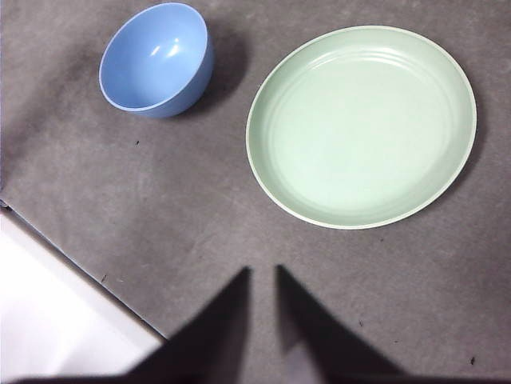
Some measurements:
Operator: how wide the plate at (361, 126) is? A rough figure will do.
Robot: 20 centimeters
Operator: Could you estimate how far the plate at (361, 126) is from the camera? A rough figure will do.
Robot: 35 centimeters
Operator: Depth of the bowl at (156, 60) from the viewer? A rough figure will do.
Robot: 45 centimeters
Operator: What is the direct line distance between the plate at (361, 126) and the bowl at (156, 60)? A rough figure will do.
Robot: 27 centimeters
